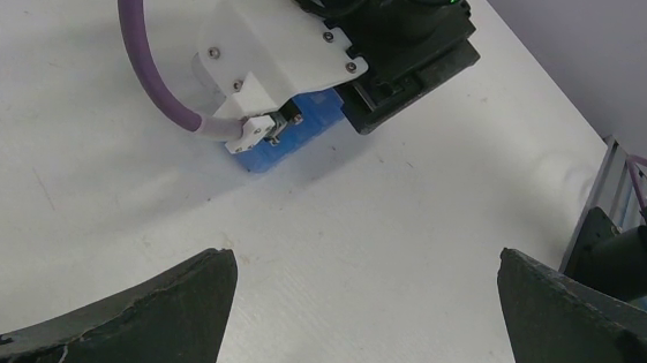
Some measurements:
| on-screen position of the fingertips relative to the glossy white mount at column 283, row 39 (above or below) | below |
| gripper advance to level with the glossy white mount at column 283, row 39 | 114 millimetres |
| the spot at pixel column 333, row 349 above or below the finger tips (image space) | below |
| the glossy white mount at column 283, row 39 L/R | left |
